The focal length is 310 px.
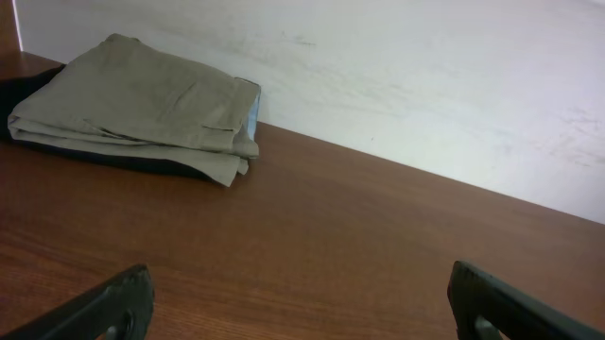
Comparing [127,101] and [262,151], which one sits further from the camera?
[262,151]

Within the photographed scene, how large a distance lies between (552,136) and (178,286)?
0.705 metres

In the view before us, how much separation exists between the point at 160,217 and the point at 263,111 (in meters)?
0.341

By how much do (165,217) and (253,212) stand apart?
100mm

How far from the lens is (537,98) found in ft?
1.856

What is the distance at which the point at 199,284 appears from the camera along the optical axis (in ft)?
0.901

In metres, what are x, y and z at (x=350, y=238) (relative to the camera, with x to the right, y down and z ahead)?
(0.059, 0.086, 0.391)

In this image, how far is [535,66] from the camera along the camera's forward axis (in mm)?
540

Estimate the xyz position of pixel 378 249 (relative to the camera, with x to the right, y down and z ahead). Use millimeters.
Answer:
(95, 100, 387)

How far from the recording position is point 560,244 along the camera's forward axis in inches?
21.49

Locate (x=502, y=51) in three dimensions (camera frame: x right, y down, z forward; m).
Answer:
(0.348, -0.209, 0.532)

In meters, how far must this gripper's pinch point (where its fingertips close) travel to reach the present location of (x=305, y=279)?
0.234

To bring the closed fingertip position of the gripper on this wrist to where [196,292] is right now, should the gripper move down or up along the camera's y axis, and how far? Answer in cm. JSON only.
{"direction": "down", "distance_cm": 7.3}

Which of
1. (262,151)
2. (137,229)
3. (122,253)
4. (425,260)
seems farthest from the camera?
(262,151)

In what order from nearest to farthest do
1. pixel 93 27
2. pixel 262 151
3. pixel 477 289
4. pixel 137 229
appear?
pixel 477 289, pixel 137 229, pixel 262 151, pixel 93 27

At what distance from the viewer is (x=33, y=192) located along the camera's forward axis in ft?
1.007

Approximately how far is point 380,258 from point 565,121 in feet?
1.640

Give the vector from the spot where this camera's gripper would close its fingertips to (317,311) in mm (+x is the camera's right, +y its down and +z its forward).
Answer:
(14, 98, 192)

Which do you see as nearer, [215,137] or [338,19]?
[215,137]

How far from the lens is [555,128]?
1.936 ft

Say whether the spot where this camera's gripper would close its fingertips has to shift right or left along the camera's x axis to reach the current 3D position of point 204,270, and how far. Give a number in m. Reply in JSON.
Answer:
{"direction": "left", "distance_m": 0.092}

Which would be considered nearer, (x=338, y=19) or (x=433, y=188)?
(x=338, y=19)

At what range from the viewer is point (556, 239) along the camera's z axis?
557mm

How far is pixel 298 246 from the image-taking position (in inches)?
13.82

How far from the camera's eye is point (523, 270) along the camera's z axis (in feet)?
1.442

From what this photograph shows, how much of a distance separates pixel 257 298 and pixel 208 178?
0.611 ft

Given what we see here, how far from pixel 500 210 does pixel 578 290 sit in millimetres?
183
